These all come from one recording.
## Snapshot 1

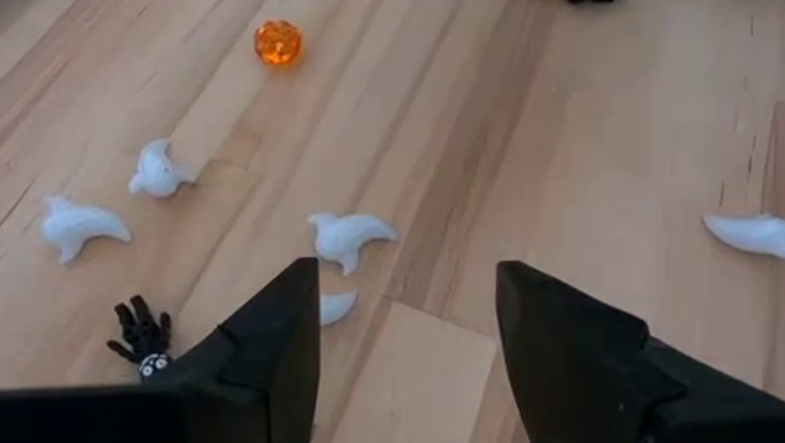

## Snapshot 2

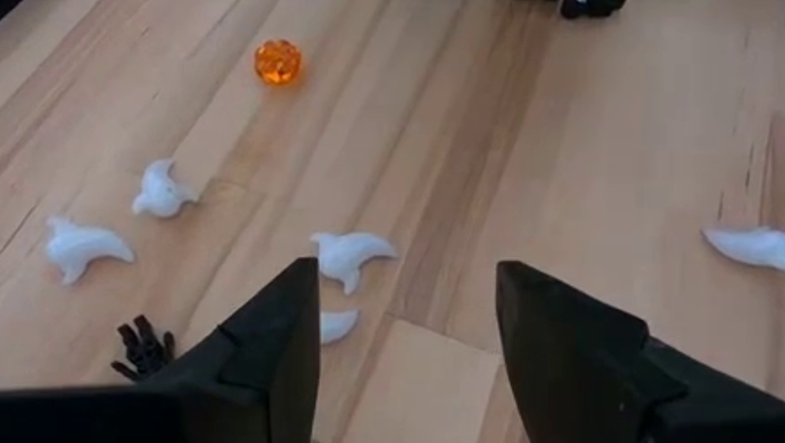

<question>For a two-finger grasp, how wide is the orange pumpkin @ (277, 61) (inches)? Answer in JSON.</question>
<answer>{"answer_in": 0.9}</answer>
